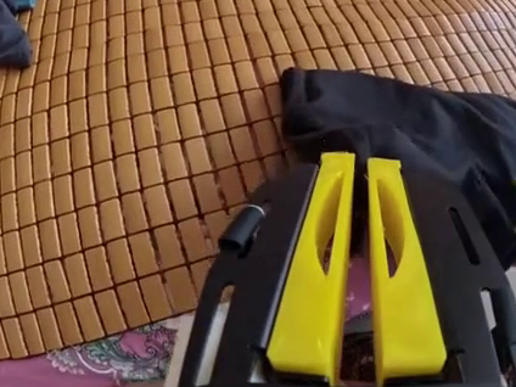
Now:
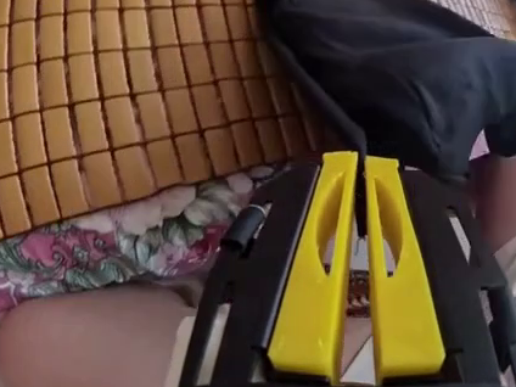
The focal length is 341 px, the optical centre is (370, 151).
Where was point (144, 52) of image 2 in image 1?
[207, 176]
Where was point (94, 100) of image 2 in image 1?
[169, 223]
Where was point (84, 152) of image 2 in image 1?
[165, 268]
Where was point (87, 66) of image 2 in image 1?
[159, 195]
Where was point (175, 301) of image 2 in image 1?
hidden
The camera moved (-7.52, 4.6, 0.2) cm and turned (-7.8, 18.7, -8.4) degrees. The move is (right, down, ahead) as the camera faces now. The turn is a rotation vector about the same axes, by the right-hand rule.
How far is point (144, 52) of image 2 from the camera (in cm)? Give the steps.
Same point in image 1: (207, 176)
Lens distortion: too large to triangulate
Depth ~ 29.3 cm
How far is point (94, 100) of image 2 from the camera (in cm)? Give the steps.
Same point in image 1: (169, 223)
Lens distortion: too large to triangulate
Depth ~ 25.3 cm
